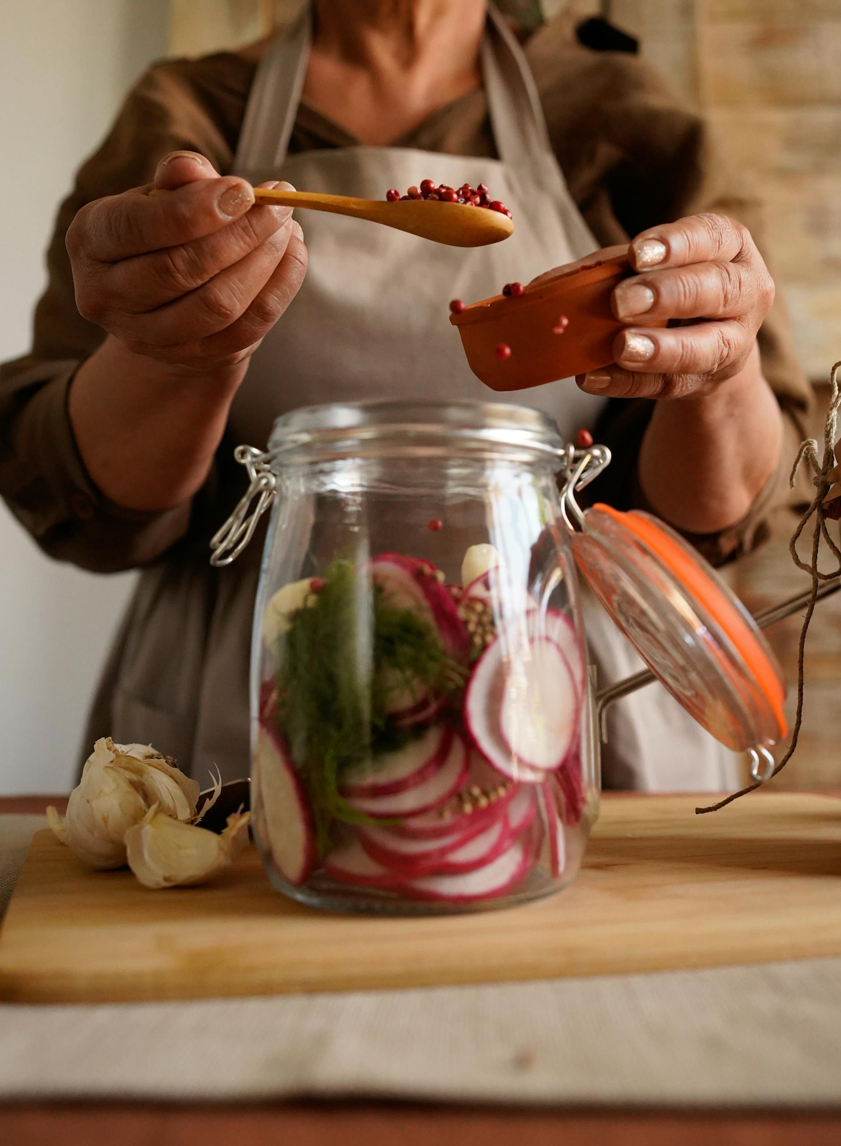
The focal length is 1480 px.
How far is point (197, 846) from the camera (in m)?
0.515
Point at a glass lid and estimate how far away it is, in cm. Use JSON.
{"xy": [683, 626], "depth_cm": 50.8}
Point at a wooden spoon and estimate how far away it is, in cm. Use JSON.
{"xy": [406, 215], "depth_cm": 54.0}
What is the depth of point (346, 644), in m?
0.480
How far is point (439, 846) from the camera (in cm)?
46.6
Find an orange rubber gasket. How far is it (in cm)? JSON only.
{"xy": [709, 603], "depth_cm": 50.9}
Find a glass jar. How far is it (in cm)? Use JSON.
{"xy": [451, 655], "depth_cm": 47.8}
